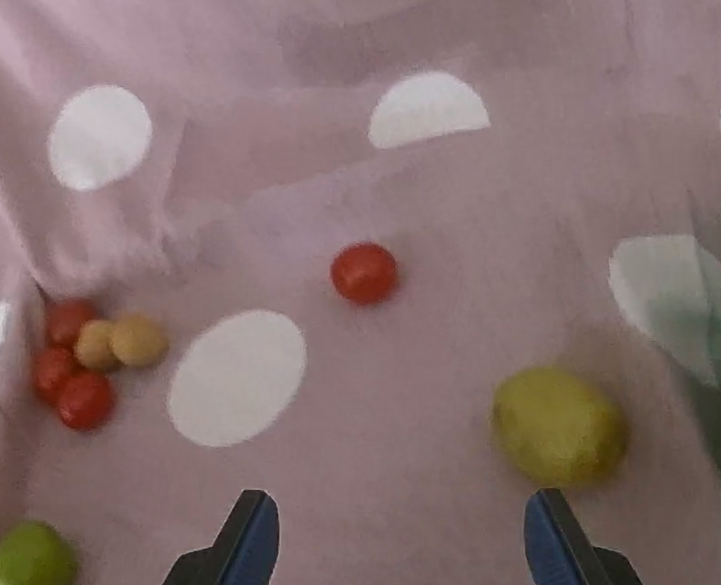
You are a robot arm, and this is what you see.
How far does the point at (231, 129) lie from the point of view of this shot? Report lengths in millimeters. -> Roughly 318 mm from the viewpoint.
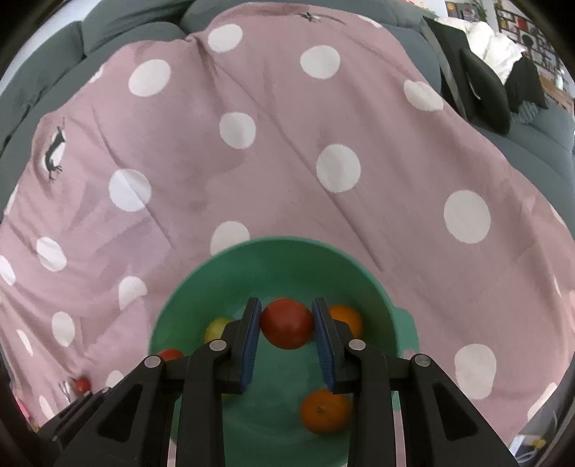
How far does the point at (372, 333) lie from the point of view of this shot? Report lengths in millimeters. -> Roughly 163 mm from the viewpoint.
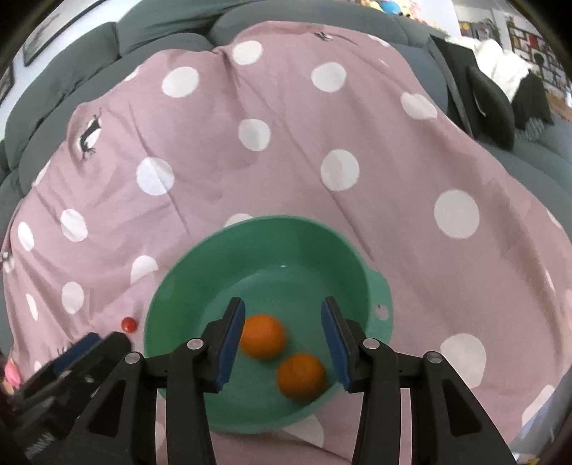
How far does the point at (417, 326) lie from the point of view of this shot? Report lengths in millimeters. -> Roughly 202 mm from the viewpoint.
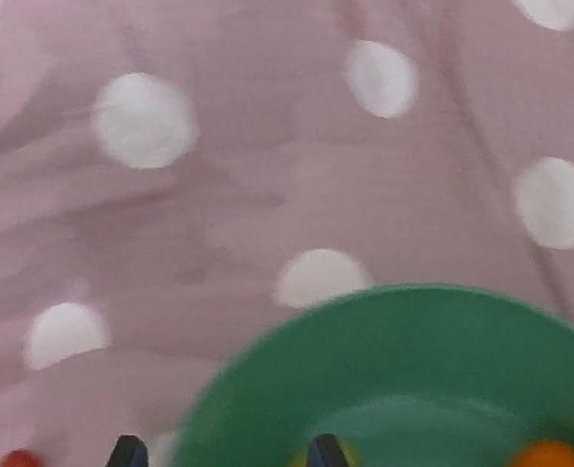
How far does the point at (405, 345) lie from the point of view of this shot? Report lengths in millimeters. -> Roughly 238 mm from the viewpoint.
